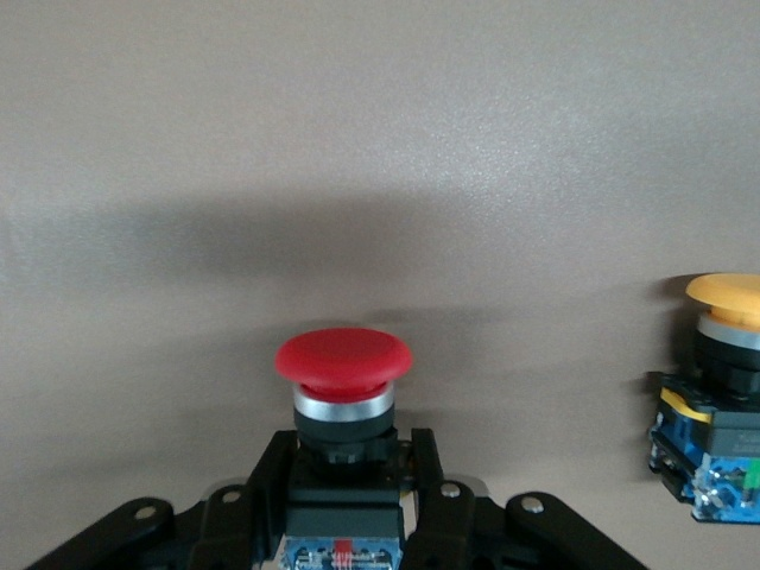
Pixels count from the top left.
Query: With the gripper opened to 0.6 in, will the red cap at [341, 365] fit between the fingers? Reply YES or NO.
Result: NO
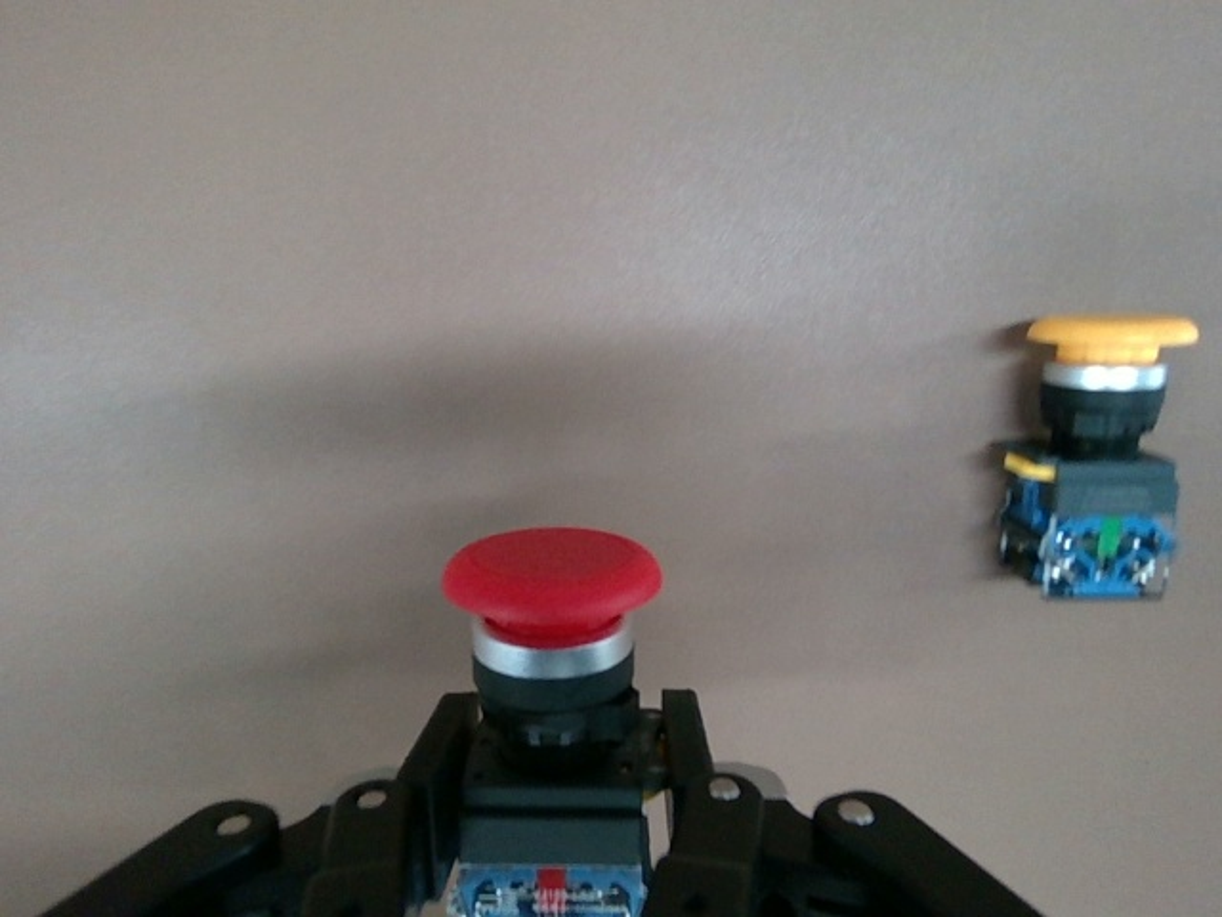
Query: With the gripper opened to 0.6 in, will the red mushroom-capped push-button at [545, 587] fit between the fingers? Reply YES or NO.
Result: NO
